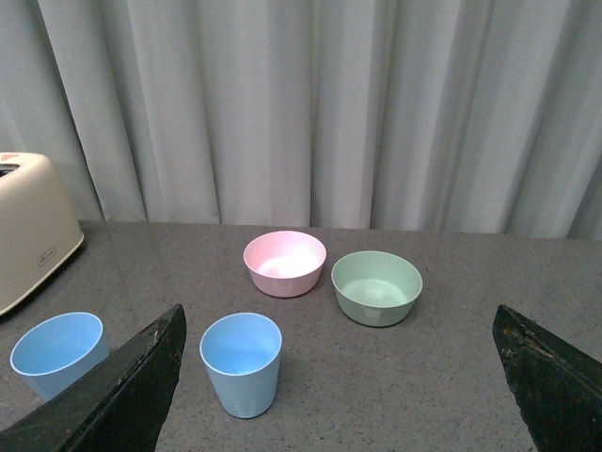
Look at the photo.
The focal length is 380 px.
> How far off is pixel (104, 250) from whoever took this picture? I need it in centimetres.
Its depth is about 63.7 cm.
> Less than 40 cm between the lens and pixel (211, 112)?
No
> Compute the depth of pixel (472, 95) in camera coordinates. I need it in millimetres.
612 mm from the camera.
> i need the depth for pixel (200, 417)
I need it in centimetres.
Around 37.2 cm.
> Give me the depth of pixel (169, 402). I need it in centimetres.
Roughly 9.0 cm.
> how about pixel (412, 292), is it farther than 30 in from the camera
No
